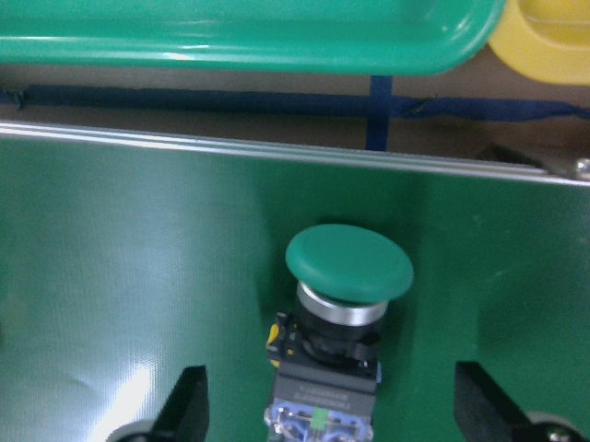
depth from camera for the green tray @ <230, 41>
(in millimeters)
171
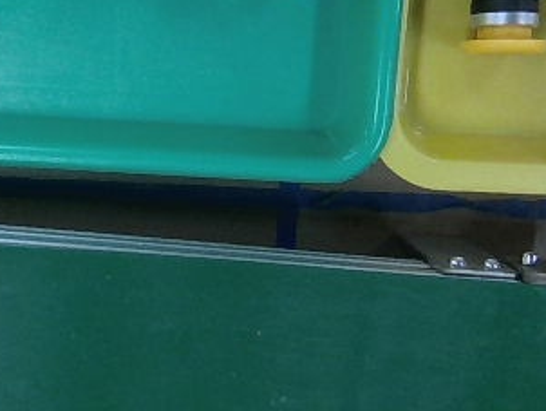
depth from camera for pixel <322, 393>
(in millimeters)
358
